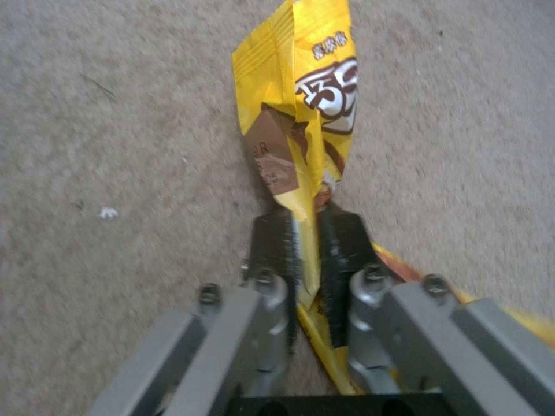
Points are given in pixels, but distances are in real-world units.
the spot at pixel x=325, y=199 → the spot at pixel x=330, y=132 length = 2 centimeters
the yellow snack packet located at x=307, y=116 depth (from camera) = 12 centimeters
the spot at pixel x=311, y=104 distance from viewpoint = 11 centimeters
